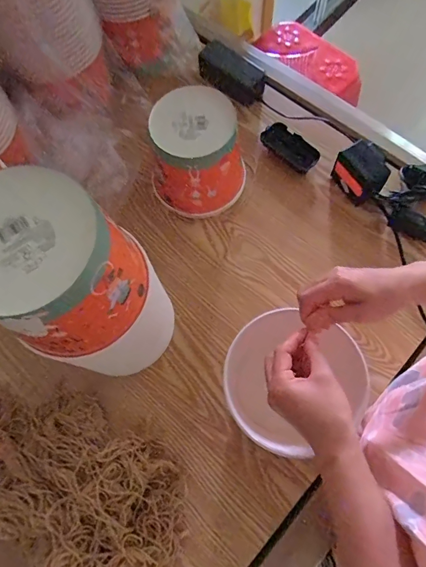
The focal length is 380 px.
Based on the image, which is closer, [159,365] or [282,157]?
[159,365]

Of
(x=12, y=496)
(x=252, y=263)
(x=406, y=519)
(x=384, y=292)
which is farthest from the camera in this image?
(x=252, y=263)

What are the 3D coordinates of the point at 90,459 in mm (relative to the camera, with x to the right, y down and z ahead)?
(-159, 230, 492)

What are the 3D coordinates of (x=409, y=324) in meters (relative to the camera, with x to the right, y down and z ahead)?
(0.300, 0.063, 0.575)

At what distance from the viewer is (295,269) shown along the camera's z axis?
616 mm

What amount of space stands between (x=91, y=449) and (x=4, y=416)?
14.3cm

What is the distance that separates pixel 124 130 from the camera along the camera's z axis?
25.73 inches

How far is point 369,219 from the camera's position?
2.078ft

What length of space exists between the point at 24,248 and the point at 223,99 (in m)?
0.39

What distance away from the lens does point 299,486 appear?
50.7 cm

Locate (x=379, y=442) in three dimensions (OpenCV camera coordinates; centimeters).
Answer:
(18.2, 17.4, 41.2)

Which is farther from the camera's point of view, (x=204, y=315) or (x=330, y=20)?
(x=330, y=20)

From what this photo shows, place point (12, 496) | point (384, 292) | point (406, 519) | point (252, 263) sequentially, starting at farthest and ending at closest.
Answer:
1. point (252, 263)
2. point (12, 496)
3. point (384, 292)
4. point (406, 519)

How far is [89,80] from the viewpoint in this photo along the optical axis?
612mm

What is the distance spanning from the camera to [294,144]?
0.68 meters

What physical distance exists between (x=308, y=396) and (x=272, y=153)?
1.551 feet

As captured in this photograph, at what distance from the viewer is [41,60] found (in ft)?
1.89

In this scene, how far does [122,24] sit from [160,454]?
27.30 inches

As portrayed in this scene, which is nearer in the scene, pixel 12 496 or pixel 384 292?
pixel 384 292

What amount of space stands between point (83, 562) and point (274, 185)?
606mm

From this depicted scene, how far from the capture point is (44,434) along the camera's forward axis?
0.52m

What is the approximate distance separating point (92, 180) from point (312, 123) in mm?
398

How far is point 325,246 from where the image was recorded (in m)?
0.63
